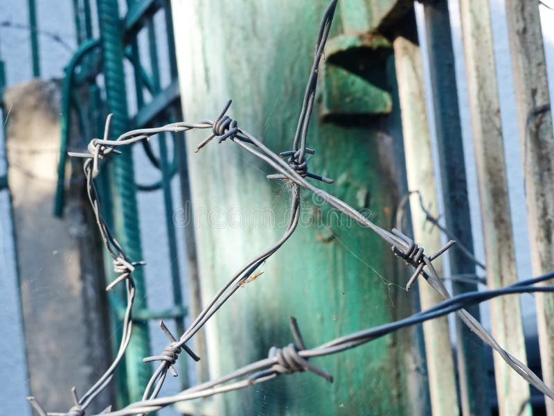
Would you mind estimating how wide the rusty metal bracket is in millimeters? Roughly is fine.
Something like 48mm.
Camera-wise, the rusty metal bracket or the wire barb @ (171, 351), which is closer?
Going with the wire barb.
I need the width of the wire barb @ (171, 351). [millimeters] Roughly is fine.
23mm, roughly.
